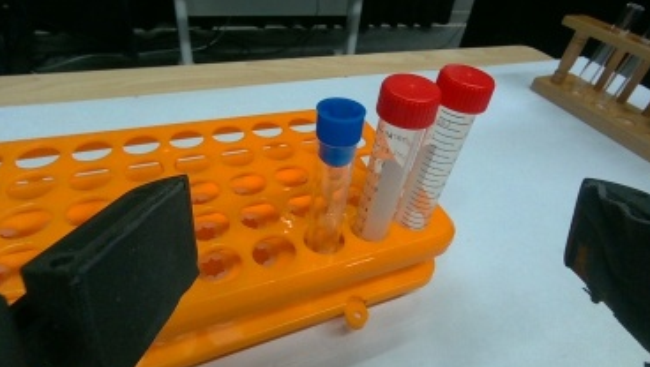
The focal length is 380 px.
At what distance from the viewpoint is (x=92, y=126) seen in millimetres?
292

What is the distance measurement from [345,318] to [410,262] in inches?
1.71

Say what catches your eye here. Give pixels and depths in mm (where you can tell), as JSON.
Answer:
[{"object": "blue-capped tube", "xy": [338, 168], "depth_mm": 136}, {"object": "wooden rack", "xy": [642, 97]}, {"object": "orange rack", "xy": [165, 166], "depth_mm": 194}]

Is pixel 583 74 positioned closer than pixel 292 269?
No

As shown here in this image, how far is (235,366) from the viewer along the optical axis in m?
0.171

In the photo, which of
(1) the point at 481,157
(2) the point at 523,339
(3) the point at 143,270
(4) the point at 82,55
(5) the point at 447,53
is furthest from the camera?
(4) the point at 82,55

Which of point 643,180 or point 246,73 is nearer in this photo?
point 643,180

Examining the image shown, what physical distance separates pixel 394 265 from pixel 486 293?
0.075 m

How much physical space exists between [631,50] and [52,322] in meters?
0.453

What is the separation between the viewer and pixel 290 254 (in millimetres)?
164

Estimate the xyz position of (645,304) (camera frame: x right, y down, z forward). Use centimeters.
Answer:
(5.6, 2.1, 6.4)

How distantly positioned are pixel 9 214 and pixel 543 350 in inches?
9.95

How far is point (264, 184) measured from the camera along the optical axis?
0.193 m

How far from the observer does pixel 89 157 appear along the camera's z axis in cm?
20.9

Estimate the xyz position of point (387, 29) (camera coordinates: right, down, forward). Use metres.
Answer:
(0.399, -0.983, 2.401)

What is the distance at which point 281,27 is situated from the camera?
214.3cm

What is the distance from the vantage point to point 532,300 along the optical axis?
21.2cm

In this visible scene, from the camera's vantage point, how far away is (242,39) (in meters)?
1.978
